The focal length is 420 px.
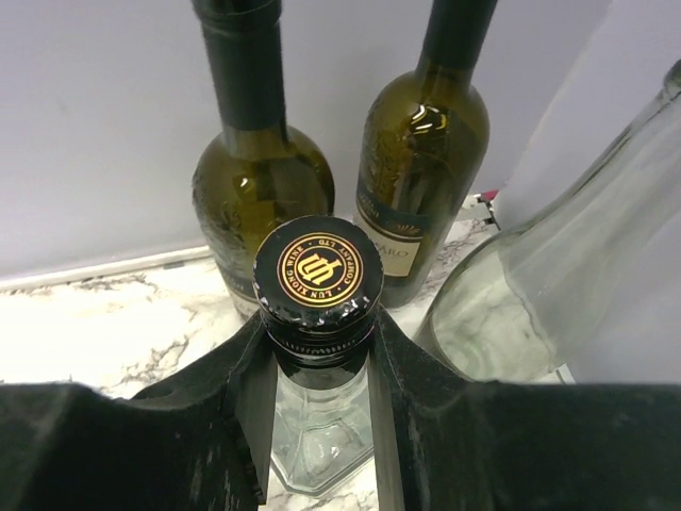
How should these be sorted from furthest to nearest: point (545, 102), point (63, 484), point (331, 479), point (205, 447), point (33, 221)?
1. point (545, 102)
2. point (33, 221)
3. point (331, 479)
4. point (205, 447)
5. point (63, 484)

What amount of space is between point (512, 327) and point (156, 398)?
0.628 ft

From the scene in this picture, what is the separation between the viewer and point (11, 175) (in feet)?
0.978

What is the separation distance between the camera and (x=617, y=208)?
15.2cm

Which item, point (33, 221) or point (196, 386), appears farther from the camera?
point (33, 221)

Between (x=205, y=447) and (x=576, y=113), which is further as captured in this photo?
(x=576, y=113)

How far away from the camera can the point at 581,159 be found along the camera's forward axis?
358 millimetres

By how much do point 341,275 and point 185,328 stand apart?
1.011ft

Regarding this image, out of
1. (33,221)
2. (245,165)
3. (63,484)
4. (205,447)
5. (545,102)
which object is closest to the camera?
(63,484)

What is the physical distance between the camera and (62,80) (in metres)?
0.251

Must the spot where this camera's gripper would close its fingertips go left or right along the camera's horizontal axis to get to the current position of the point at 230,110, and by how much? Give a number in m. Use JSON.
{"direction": "left", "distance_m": 0.039}

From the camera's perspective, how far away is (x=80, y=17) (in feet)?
0.738

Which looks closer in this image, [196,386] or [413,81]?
[196,386]

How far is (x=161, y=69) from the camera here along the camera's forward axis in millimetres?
261

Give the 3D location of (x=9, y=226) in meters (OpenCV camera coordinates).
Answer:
(-0.275, -0.026, 0.338)

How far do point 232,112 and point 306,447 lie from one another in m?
0.262

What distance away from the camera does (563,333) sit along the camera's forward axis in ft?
0.688

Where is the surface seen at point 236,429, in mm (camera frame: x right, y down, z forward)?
(-22, 35, 85)

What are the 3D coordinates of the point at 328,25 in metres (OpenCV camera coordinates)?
(-0.010, -0.148, 0.263)

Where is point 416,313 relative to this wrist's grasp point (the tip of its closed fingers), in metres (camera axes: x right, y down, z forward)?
(0.074, 0.032, 0.241)

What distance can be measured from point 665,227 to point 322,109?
0.869ft

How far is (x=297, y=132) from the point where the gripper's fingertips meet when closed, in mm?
98

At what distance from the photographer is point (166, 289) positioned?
0.387 metres

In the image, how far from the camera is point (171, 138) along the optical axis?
0.307m

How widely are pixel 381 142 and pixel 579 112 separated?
0.707 ft

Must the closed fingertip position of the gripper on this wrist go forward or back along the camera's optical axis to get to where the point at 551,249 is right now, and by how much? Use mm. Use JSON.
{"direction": "forward", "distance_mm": 33}

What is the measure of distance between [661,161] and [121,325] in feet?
1.278
